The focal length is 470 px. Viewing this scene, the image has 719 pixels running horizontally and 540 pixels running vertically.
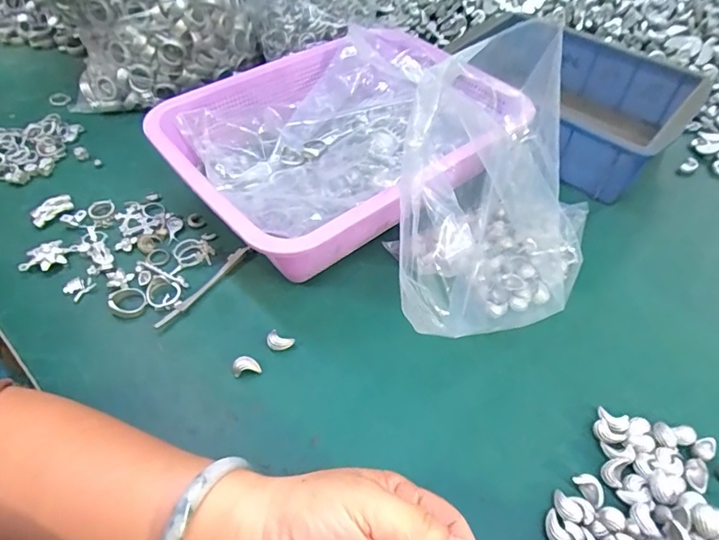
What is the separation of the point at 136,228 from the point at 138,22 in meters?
0.215

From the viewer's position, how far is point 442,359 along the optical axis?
0.350 meters

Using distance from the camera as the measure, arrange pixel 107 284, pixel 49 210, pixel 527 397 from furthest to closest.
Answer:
pixel 49 210 → pixel 107 284 → pixel 527 397

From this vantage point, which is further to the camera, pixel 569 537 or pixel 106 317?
pixel 106 317

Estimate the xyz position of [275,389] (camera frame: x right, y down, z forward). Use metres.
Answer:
(-0.060, 0.085, 0.340)

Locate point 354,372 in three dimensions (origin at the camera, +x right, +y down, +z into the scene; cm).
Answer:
(-0.4, 7.4, 34.5)

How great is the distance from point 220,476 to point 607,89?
57.2 centimetres

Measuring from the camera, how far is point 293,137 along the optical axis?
0.463 meters

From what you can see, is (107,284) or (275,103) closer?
(107,284)

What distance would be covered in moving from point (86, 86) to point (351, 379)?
17.96 inches

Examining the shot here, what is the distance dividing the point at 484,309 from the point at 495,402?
72 millimetres

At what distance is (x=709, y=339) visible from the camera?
0.378 meters

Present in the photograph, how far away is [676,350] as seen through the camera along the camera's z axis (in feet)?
1.219

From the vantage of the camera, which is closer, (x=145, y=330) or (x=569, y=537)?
(x=569, y=537)

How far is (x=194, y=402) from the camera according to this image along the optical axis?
33.1 centimetres

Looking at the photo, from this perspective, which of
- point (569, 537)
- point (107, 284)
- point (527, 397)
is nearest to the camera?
point (569, 537)

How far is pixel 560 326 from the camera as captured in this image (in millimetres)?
370

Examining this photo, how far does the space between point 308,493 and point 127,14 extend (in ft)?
1.564

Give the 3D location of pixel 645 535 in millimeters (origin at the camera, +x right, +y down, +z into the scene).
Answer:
(165, 153, 274)

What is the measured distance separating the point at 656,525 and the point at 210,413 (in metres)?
0.286

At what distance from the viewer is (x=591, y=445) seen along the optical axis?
31.6cm

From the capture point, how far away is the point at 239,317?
0.373m

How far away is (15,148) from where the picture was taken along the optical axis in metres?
0.483
